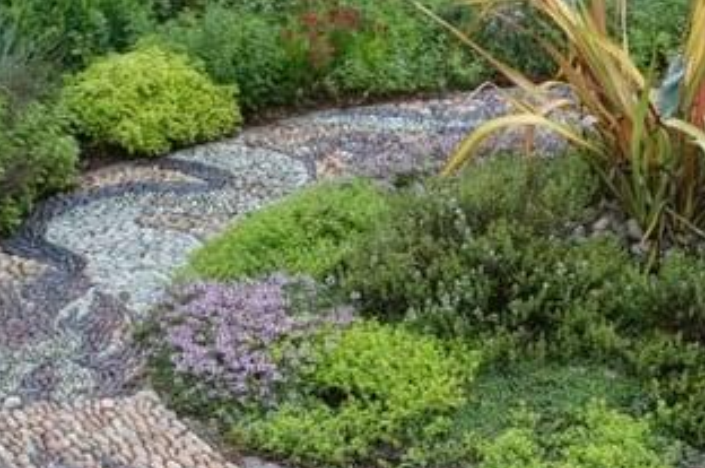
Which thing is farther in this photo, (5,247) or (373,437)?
(5,247)

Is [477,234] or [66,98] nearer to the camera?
[477,234]

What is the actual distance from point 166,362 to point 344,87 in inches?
121

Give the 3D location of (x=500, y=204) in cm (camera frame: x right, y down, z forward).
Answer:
(47, -9, 477)

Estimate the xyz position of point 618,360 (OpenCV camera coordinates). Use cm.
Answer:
(76, 36, 427)

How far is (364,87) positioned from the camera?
24.1ft

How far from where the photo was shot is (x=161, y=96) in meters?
6.57

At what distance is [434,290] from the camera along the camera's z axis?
4.56 meters

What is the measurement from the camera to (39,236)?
18.4 feet

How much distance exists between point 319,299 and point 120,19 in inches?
118

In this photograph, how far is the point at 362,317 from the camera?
4.58 meters

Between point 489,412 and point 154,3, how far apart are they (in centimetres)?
409

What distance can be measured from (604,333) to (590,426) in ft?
1.25

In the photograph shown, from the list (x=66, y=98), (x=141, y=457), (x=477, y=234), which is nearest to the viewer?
(x=141, y=457)

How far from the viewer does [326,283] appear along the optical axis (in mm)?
4806

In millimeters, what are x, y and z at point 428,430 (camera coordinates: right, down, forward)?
(203, 527, 4014)

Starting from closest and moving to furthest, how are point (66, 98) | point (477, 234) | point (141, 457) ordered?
point (141, 457) < point (477, 234) < point (66, 98)

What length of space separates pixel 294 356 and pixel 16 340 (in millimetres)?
998

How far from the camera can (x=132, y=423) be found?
13.8 feet

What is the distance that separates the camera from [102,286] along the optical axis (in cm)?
517

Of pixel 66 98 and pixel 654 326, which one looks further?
pixel 66 98

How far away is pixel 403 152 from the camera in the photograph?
6268 mm

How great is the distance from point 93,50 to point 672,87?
3.38m
